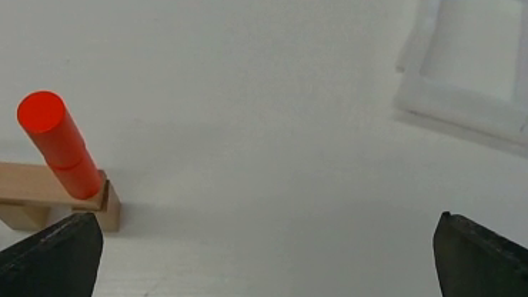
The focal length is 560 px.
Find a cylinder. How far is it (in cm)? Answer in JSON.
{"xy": [44, 117], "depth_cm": 28.4}
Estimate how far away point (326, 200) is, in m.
0.448
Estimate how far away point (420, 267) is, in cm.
43.1
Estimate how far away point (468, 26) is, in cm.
52.7
